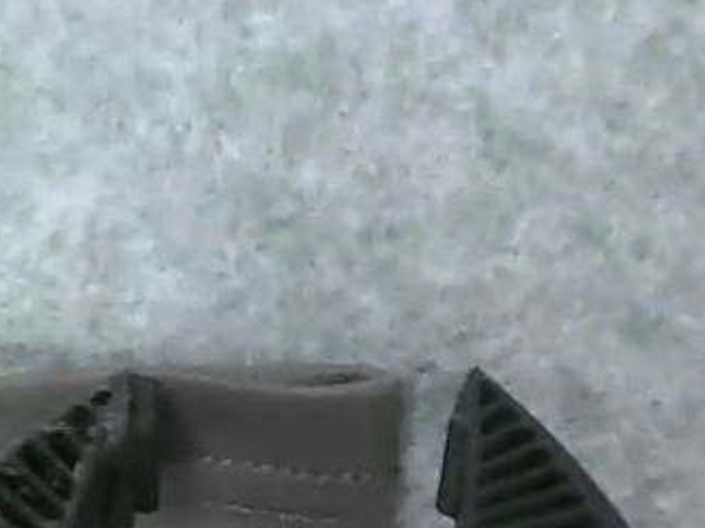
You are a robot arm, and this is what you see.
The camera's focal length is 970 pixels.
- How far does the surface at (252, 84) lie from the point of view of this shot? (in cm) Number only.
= 11.3
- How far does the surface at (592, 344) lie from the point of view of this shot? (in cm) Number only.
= 12.4
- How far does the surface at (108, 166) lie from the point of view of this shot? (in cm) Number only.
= 11.4
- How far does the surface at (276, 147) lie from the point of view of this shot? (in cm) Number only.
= 11.5
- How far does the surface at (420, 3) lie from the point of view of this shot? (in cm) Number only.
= 11.2
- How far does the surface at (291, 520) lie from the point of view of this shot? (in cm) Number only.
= 12.5
